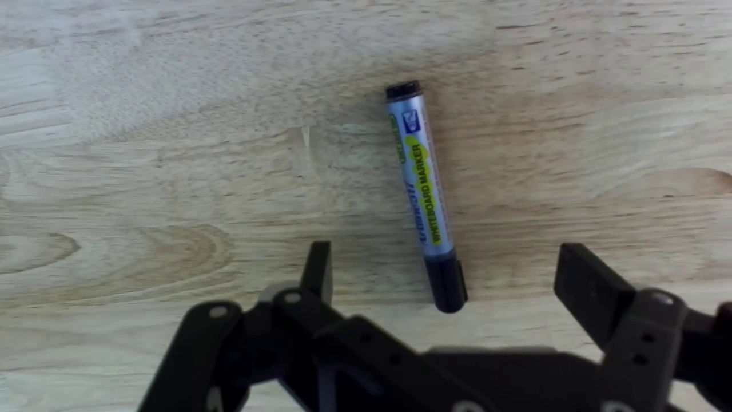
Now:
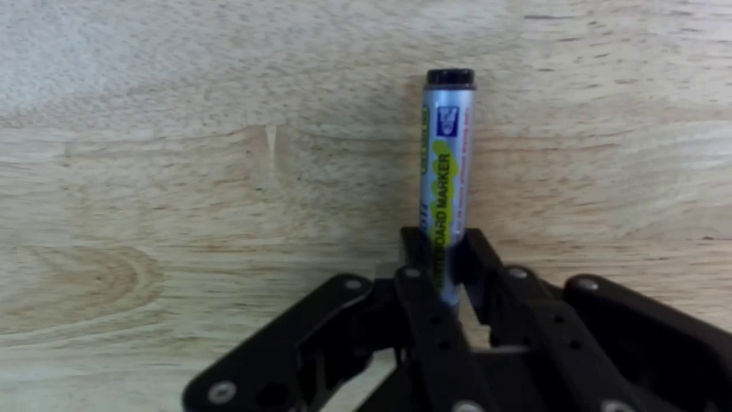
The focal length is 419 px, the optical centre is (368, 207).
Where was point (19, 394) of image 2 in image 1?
[137, 336]
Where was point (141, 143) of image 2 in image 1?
[211, 147]
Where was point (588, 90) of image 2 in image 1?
[555, 82]
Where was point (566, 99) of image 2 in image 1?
[537, 90]
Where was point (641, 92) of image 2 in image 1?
[600, 80]
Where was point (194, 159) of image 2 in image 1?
[250, 157]
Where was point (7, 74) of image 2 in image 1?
[114, 103]
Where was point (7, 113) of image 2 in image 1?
[116, 131]
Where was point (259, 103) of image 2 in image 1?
[295, 111]
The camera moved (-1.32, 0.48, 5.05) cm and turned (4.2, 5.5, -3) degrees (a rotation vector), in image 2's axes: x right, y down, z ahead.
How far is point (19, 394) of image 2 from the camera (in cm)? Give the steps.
Same point in image 1: (137, 336)
Lens distortion: small
Without the rotation = (137, 336) rotated by (-4.2, -5.5, 3) degrees = (66, 365)
Shift in x = 66 − 19 = 47 px
Pixels from centre = 66 − 368 = -302 px
Depth = (focal length × move right − pixels from centre × move ahead) / shift = (419 × (-1.32) − (-302) × 5.05) / 47 = (-553.08 − (-1525.1)) / 47 = 972.02 / 47 = 20.7 cm
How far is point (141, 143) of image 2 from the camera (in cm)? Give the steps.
Same point in image 1: (211, 147)
Lens distortion: small
Without the rotation = (211, 147) rotated by (-4.2, -5.5, 3) degrees = (168, 167)
Shift in x = 168 − 141 = 27 px
Pixels from centre = 168 − 368 = -200 px
Depth = (focal length × move right − pixels from centre × move ahead) / shift = (419 × (-1.32) − (-200) × 5.05) / 27 = (-553.08 − (-1010)) / 27 = 456.92 / 27 = 16.9 cm
